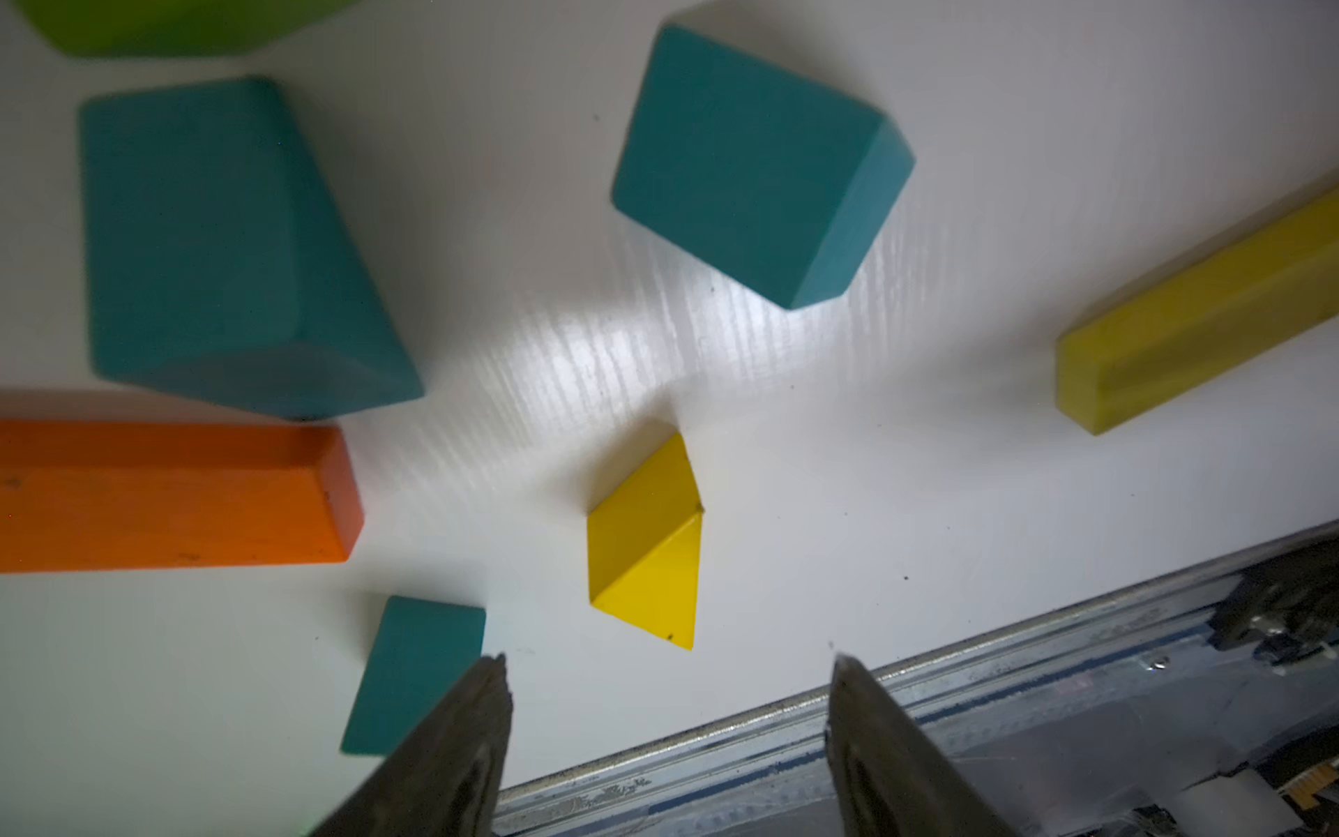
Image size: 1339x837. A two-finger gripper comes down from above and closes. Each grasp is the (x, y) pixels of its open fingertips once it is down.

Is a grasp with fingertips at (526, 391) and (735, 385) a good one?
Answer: No

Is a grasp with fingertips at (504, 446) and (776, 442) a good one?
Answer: No

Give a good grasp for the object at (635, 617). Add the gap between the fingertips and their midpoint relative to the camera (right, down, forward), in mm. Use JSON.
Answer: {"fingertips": [[546, 537], [720, 516]], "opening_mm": 49, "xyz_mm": [-9, 29, 132]}

